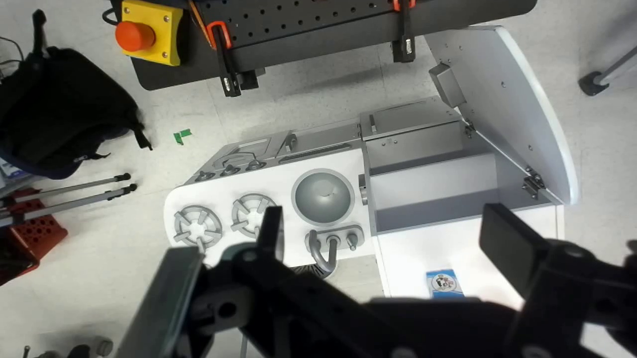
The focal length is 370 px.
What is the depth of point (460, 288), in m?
0.556
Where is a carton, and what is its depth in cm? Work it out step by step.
Location: (444, 283)
Edge pixels: (428, 287), (458, 282)
Size in pixels = √((458 − 428)² + (287 − 282)²) = 30 px
Real size ≈ 4.4 cm
Depth = focal length × real size ÷ size in pixels = 370 × 4.4 ÷ 30 = 54.3 cm
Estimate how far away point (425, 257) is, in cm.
54.2
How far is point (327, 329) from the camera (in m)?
0.078
